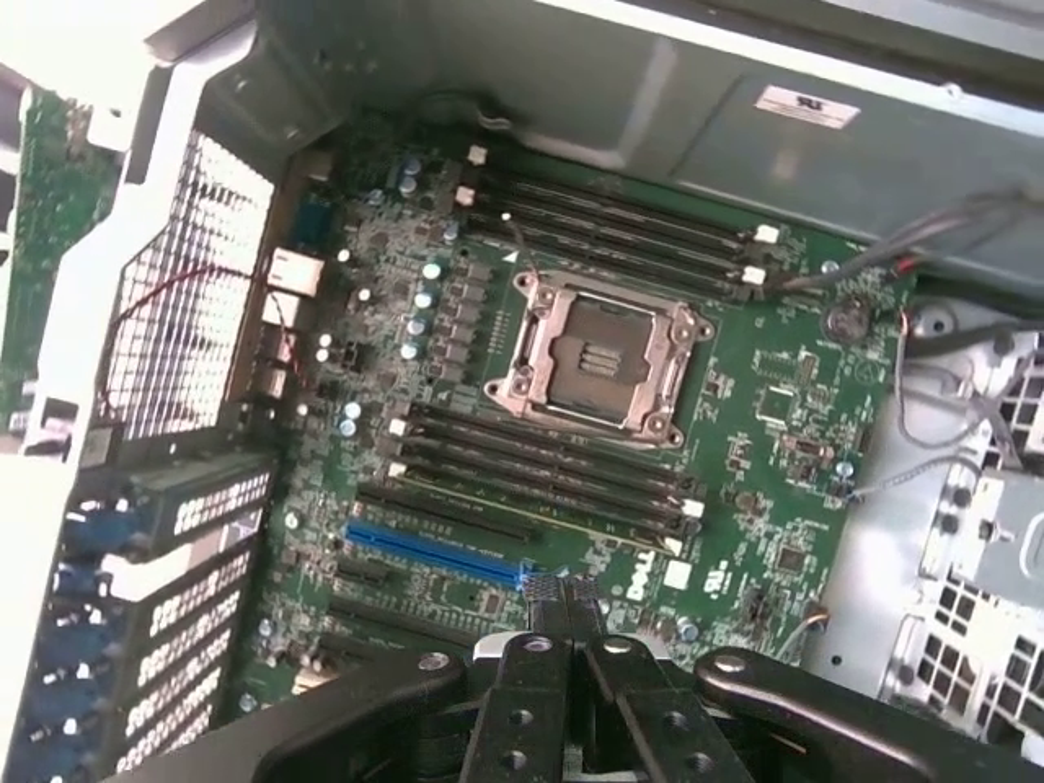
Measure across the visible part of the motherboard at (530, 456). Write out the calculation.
Real size ≈ 29.8 cm
Opposite edges: (272, 410), (845, 514)
Apparent size = √((845 - 272)² + (514 - 410)²) = 582 px
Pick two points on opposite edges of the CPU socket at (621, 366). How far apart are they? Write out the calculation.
Real size ≈ 8.4 cm
Opposite edges: (518, 339), (680, 382)
Apparent size = √((680 - 518)² + (382 - 339)²) = 168 px
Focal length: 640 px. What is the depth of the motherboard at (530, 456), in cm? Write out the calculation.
Distance = focal length × real size / apparent size = 640 × 29.8 / 582 = 32.8 cm
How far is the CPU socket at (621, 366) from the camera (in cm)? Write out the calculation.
Distance = focal length × real size / apparent size = 640 × 8.4 / 168 = 32.0 cm
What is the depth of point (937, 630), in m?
0.332
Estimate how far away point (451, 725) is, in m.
0.094
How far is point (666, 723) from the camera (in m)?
0.083
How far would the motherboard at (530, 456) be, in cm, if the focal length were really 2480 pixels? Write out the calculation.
Distance = focal length × real size / apparent size = 2480 × 29.8 / 582 = 127.0 cm
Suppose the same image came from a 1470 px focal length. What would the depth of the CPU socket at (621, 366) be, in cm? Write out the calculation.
Distance = focal length × real size / apparent size = 1470 × 8.4 / 168 = 73.5 cm
